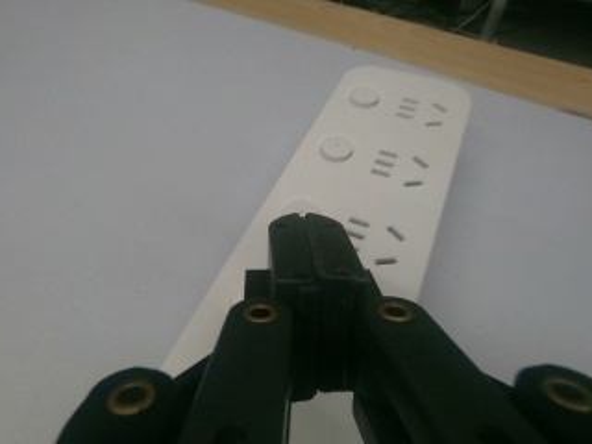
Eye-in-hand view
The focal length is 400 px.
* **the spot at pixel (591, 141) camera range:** 246 mm.
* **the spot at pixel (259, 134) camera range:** 247 mm.
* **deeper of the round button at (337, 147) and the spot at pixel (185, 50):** The spot at pixel (185, 50).
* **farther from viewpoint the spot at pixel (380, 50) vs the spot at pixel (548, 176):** The spot at pixel (380, 50).
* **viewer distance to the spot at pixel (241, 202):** 211 mm.
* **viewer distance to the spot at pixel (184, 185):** 218 mm.
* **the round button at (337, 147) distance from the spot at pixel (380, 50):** 194 mm.
